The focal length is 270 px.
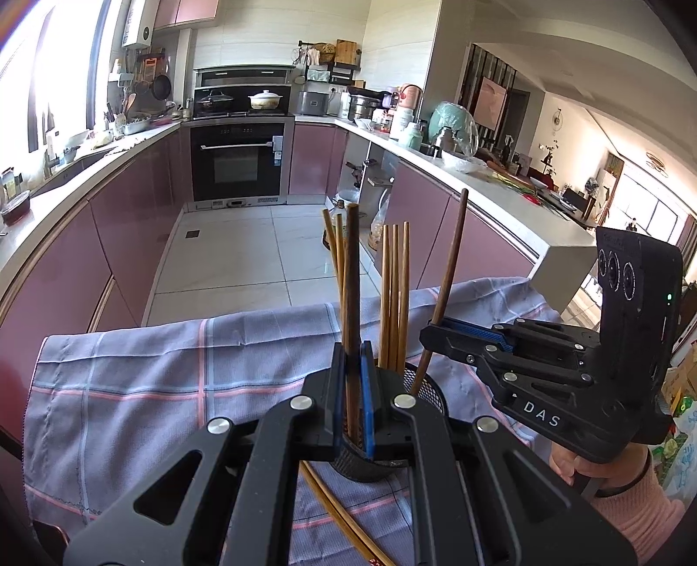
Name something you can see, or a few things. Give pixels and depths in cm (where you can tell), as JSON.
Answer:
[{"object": "checked cloth", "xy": [143, 375], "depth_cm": 22.5}, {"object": "mesh cup", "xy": [429, 390]}]

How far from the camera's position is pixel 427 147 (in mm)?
1331

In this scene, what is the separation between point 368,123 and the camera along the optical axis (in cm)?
148.5

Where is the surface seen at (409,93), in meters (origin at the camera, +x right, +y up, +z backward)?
(0.351, 1.129, -1.294)

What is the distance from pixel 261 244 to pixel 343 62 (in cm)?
190.6

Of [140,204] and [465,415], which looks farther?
[140,204]

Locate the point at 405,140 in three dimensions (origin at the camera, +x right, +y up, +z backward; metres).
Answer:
(0.292, 0.753, -1.272)

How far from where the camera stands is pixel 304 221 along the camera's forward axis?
81.12 inches

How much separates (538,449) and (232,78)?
2.778 metres

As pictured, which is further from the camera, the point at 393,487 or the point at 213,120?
the point at 213,120

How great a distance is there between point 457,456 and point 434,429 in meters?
0.015

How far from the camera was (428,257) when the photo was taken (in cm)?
106.4

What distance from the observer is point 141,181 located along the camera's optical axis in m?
0.948

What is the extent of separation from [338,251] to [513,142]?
287.8 centimetres

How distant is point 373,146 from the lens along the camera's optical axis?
145.6 centimetres

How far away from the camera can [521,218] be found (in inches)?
25.39

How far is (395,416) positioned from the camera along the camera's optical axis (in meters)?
0.077

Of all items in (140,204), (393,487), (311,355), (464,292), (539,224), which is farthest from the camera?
(140,204)
